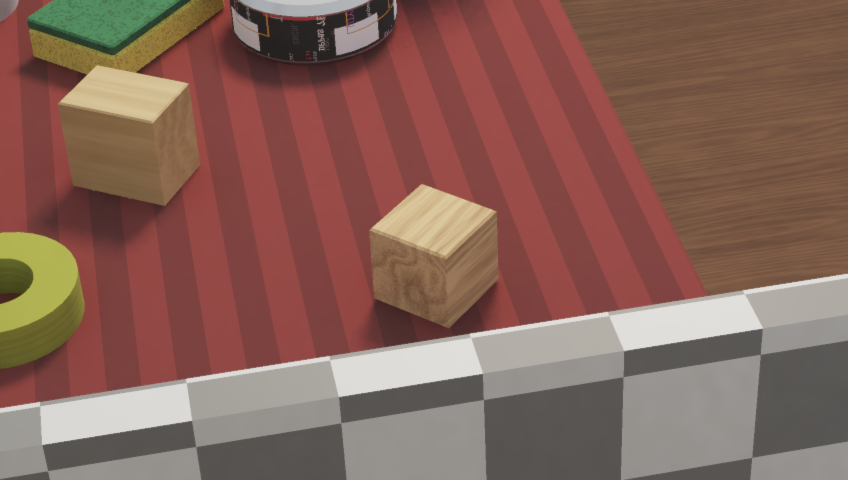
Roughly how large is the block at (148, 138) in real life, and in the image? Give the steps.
Physical span ≈ 6.3 cm
Endpoints: (61, 122), (197, 148)
Span in pixels = √((197 − 61)² + (148 − 122)²) = 138 px
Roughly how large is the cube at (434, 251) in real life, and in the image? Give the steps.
Physical span ≈ 5.2 cm
Endpoints: (412, 313), (455, 196)
Span in pixels = √((455 − 412)² + (313 − 196)²) = 125 px
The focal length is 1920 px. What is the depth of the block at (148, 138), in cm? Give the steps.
Depth = focal length × physical span / span in pixels = 1920 × 6.3 / 138 = 87.7 cm
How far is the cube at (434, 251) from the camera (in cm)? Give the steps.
Depth = focal length × physical span / span in pixels = 1920 × 5.2 / 125 = 79.9 cm
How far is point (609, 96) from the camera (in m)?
2.131
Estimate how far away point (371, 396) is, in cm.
60.3
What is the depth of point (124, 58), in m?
0.954
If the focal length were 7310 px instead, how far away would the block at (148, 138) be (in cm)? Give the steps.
Depth = focal length × physical span / span in pixels = 7310 × 6.3 / 138 = 333.7 cm
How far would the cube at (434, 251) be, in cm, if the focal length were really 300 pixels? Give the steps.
Depth = focal length × physical span / span in pixels = 300 × 5.2 / 125 = 12.5 cm
